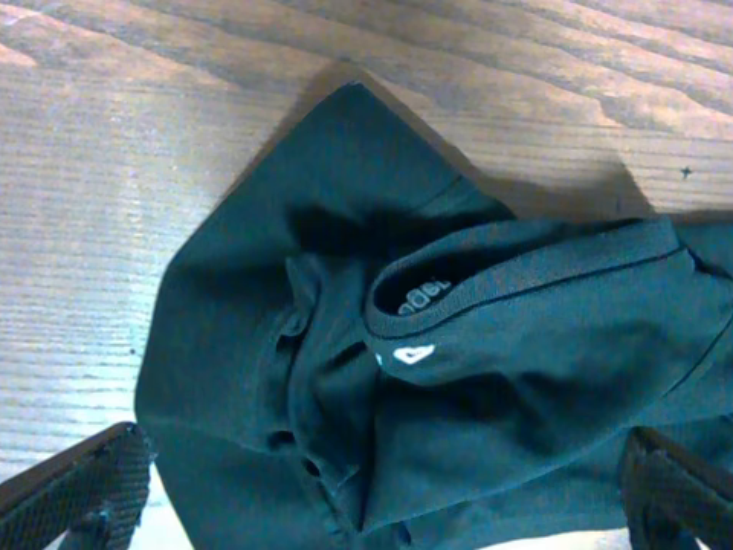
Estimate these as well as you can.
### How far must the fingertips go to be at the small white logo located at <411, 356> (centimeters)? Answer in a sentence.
Right now, the small white logo located at <411, 356> is 10.6 centimeters from the gripper tips.

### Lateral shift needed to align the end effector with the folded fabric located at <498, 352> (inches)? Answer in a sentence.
The TCP must translate sideways to align with the folded fabric located at <498, 352>, by 2.0 inches to the right.

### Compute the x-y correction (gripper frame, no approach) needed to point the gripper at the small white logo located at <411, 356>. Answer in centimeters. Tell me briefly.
You'd move 1.4 centimeters to the right and 4.5 centimeters down.

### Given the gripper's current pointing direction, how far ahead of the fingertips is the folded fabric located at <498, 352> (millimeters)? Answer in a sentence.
Looking down the gripper's axis, the fingertips are behind the folded fabric located at <498, 352> by 103 millimeters.

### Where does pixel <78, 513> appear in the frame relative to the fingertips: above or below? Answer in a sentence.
Pixel <78, 513> appears below the fingertips in the frame.

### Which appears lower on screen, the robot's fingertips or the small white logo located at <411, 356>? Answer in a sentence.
The robot's fingertips are lower in the picture.

